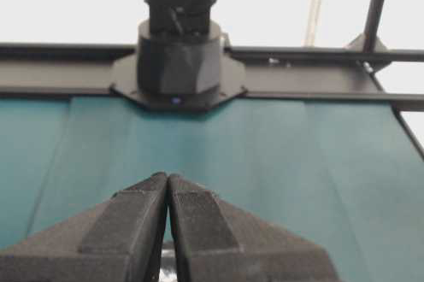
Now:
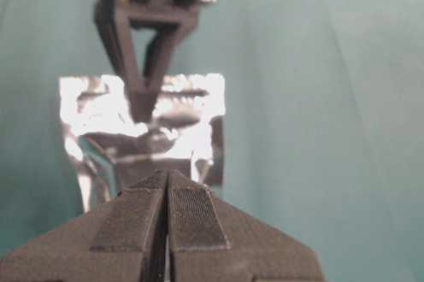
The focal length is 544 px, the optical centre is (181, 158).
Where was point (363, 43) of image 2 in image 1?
[359, 191]
